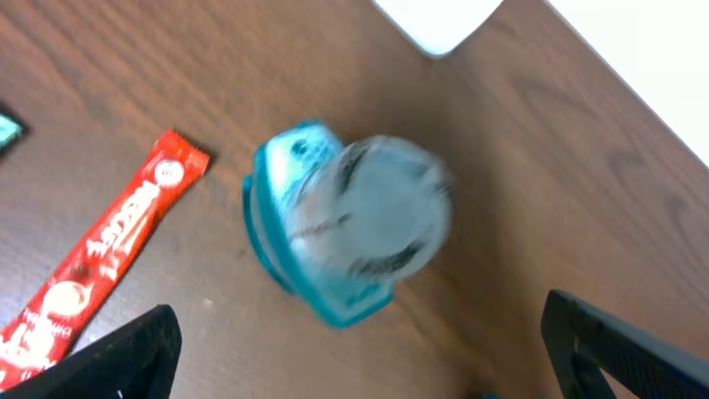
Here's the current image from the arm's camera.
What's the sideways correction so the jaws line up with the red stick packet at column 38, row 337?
left: 160 mm

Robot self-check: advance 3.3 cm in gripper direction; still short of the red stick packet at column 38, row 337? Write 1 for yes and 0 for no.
1

